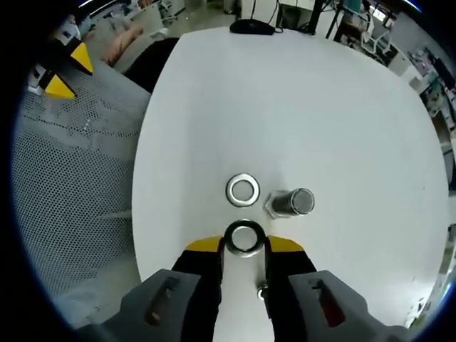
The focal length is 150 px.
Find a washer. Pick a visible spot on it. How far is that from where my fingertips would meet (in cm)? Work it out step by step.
Where the fingertips would meet: pixel (251, 232), depth ≈ 12.8 cm
Washer: pixel (243, 177), depth ≈ 16.3 cm
Ahead = object depth − fingertip depth = 16.3 − 12.8 = 3.5 cm
Right of the fingertips ≈ -0.6 cm
Down from the fingertips ≈ -4.8 cm
Total distance = √(ahead² + right² + down²) = √(3.5² + (-0.6)² + (-4.8)²) = 6.0 cm
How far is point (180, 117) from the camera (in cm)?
18.8
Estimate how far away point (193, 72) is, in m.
0.215
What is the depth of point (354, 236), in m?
0.142
